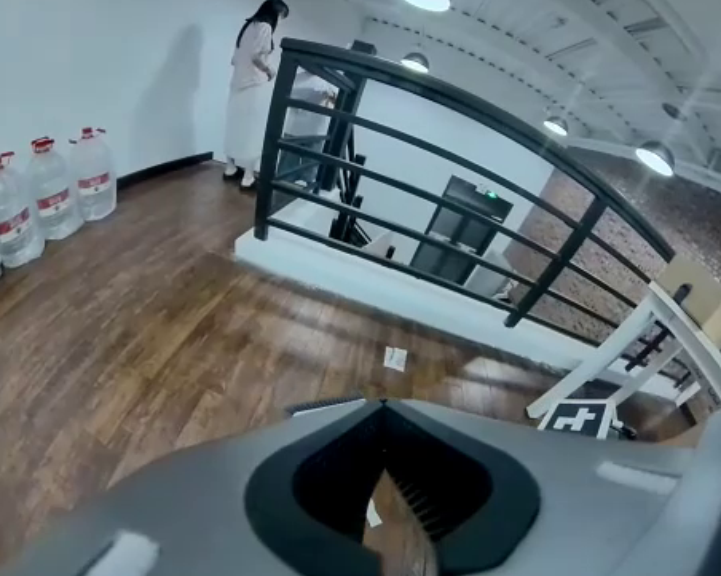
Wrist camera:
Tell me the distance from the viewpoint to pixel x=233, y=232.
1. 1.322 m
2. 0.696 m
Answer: 1.
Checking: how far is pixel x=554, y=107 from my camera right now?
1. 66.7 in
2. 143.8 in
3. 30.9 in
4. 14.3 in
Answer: 2.
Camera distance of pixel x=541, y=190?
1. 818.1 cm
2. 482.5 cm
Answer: 2.
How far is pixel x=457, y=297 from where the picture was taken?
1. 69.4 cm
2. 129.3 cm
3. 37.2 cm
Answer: 2.
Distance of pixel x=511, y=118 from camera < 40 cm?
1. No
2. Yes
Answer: 1.
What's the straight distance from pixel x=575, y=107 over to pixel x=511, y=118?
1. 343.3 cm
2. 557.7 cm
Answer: 2.
